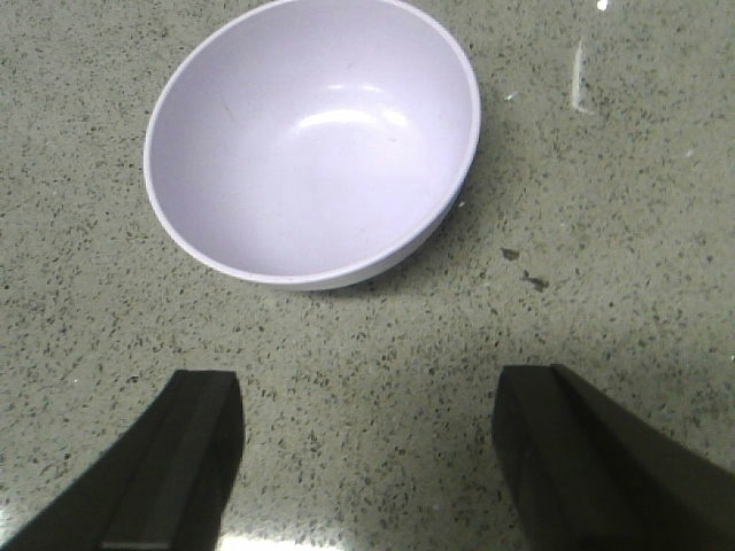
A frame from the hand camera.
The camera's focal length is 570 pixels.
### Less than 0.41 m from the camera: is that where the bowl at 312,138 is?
yes

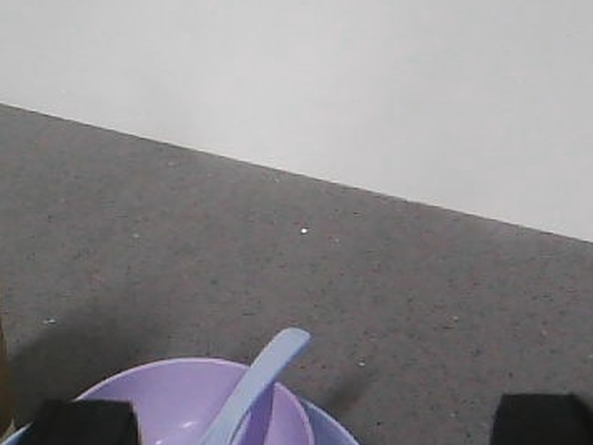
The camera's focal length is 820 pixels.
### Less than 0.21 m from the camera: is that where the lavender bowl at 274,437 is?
no

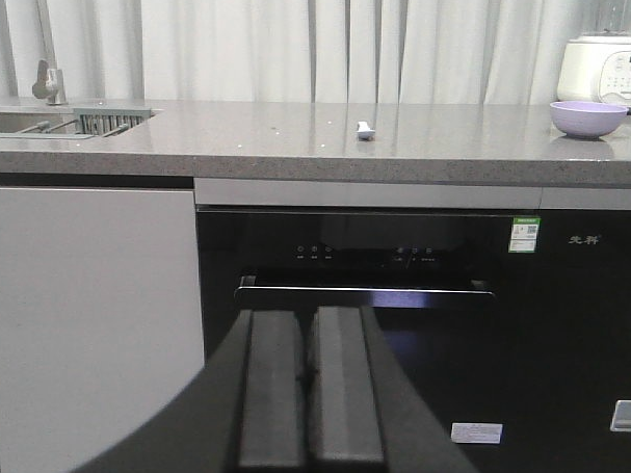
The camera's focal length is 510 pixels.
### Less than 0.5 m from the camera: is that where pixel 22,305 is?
no

